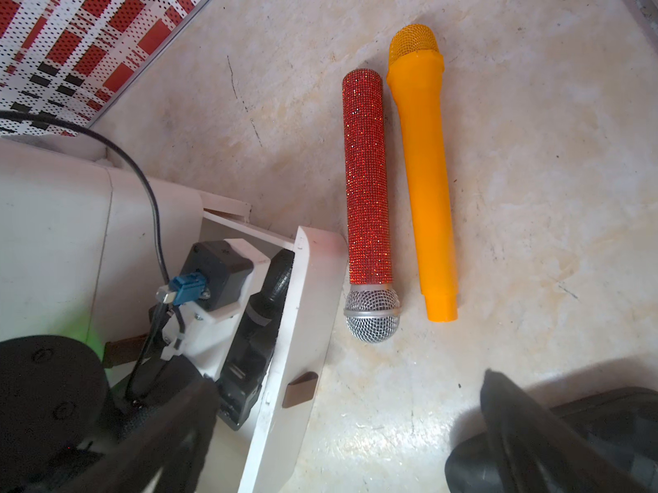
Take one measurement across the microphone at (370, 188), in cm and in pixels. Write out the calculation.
True span ≈ 23.2 cm
Edge pixels: (370, 69), (372, 342)
Span in pixels = √((372 − 370)² + (342 − 69)²) = 273 px
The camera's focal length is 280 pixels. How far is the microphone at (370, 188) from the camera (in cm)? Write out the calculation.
Depth = focal length × true span / span in pixels = 280 × 23.2 / 273 = 23.8 cm
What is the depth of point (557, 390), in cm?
21.2
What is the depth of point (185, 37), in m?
0.432
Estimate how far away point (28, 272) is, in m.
0.169
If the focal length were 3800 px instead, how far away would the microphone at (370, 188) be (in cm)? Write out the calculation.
Depth = focal length × true span / span in pixels = 3800 × 23.2 / 273 = 322.9 cm
